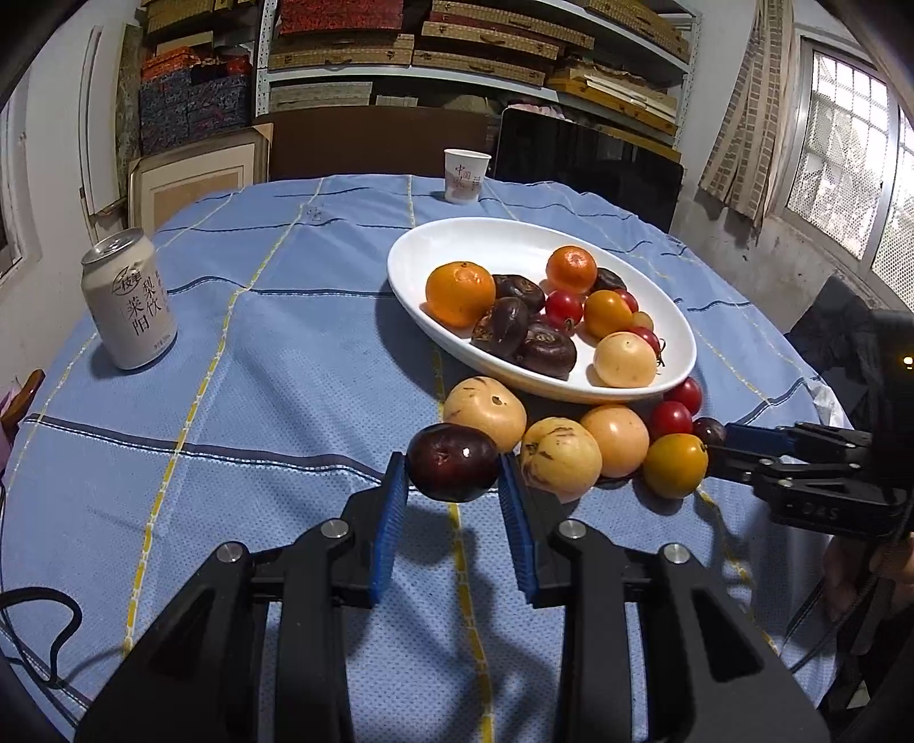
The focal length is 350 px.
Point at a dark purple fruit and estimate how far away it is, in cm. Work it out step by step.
Position in the image: (452, 463)
Opposite edges: (406, 462), (498, 462)
Span in pixels = 498 - 406 = 92 px
Real span: about 3.0 cm
Distance = focal length * real span / span in pixels = 350 * 3.0 / 92 = 11.4 cm
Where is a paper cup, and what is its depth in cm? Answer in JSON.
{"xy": [464, 166], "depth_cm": 45.4}
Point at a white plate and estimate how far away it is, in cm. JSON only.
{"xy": [502, 246], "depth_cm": 34.1}
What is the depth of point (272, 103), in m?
0.892
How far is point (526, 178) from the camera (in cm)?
121.3
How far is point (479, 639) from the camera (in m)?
0.109
